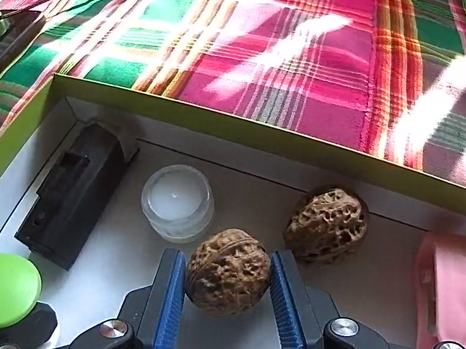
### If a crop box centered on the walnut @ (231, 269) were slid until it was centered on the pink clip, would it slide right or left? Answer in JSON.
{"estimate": "right"}

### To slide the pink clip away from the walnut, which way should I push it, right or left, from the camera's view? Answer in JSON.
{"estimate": "right"}

